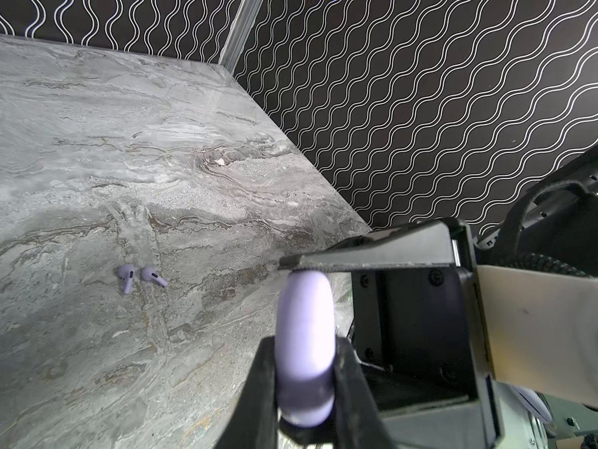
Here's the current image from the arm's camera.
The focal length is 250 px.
Is the surface at (118,167) more remote from the camera than the lilac charging case at (305,311)? Answer yes or no.
Answer:
yes
Find the depth of the surface at (399,127). Answer in cm.
Answer:
around 63.6 cm
What distance is the surface at (120,158) from the camera at? Answer in cm.
Answer:
around 39.6 cm
What's the straight distance from the surface at (120,158) over to the surface at (40,288)? Answer in cm.
Answer:
around 20.4 cm
Which object lies further away from the lens, the surface at (40,288) or the surface at (176,237)?
Answer:
the surface at (176,237)
